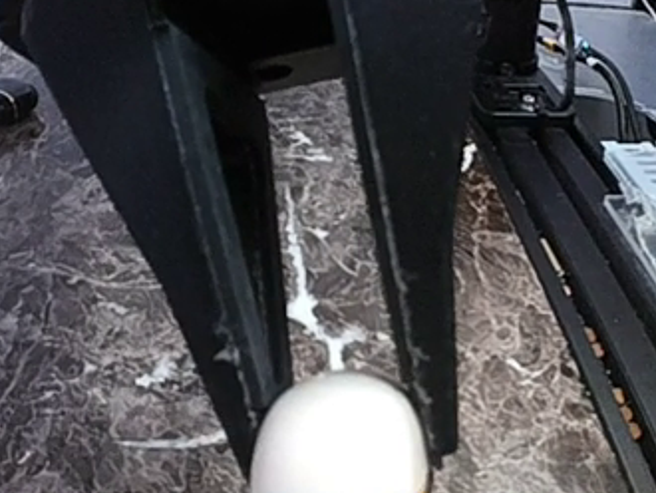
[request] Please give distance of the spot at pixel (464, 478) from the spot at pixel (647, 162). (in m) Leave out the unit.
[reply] 0.271
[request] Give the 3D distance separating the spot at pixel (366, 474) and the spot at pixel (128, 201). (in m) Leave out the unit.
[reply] 0.047
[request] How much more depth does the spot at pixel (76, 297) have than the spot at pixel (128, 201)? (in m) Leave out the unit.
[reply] 0.209
